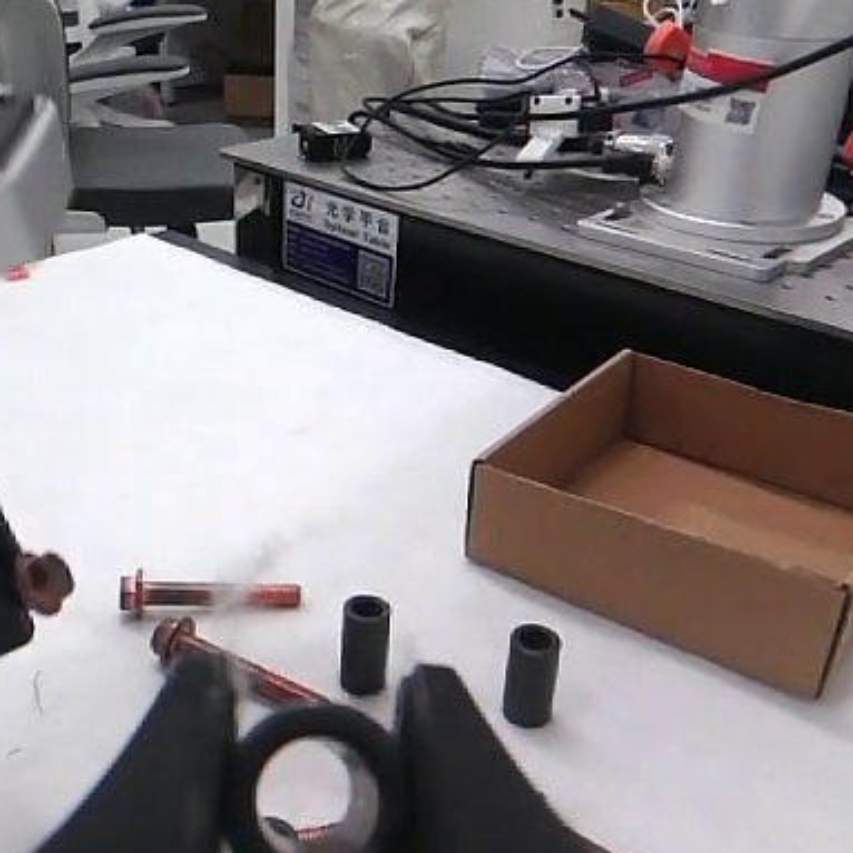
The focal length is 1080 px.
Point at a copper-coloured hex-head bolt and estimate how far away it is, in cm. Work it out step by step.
Pixel: (143, 593)
Opposite edges: (121, 594), (301, 594)
Span in pixels = 301 - 121 = 180 px
True span ~ 7.1 cm
Distance = focal length * true span / span in pixels = 1080 * 7.1 / 180 = 42.6 cm
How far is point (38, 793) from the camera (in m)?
0.345
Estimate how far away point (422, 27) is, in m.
3.346
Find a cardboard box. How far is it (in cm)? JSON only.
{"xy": [731, 520], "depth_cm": 49.3}
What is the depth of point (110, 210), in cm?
192.6
